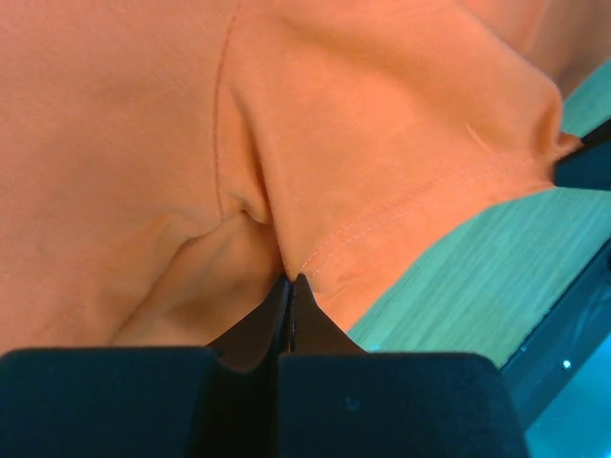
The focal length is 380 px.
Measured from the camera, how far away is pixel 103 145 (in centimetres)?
10.9

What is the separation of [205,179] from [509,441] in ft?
0.37

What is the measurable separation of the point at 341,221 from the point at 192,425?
12.6 centimetres

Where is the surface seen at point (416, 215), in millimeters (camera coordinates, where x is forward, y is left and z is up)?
(167, -49, 8)

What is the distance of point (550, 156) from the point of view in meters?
0.17

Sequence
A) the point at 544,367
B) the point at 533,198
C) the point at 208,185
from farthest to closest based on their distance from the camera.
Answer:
the point at 544,367 → the point at 533,198 → the point at 208,185

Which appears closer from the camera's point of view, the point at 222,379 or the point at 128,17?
the point at 222,379

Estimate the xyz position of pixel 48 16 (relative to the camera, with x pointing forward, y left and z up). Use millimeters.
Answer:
(90, 63, 53)

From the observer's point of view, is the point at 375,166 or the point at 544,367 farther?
the point at 544,367

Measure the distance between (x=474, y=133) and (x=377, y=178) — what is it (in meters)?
0.05

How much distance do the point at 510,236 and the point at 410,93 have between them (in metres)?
0.13

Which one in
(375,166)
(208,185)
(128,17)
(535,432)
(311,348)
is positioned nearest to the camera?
(311,348)

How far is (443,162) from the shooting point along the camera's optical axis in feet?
0.53

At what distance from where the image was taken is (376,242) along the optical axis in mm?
165

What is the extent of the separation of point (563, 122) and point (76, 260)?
0.774ft

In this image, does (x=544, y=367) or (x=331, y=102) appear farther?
(x=544, y=367)

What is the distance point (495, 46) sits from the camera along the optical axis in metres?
0.15

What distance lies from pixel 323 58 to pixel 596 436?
631 mm

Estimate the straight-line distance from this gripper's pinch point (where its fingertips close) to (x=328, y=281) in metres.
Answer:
0.02

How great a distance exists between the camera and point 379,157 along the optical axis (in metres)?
0.15

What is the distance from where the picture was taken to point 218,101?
0.12 m

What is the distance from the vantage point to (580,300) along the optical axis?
30.5cm

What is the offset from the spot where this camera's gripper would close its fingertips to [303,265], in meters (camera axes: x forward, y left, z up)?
(0.003, -0.004, 0.006)

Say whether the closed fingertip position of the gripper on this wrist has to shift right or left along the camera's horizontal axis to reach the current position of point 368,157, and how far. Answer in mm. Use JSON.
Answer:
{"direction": "right", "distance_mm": 30}

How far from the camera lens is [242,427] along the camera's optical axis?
2.13 inches

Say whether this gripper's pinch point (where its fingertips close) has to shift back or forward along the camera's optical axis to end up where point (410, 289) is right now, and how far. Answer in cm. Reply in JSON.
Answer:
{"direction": "forward", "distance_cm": 5.2}

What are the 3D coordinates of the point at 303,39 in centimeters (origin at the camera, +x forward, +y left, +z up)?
(11.7, 0.2, 6.1)
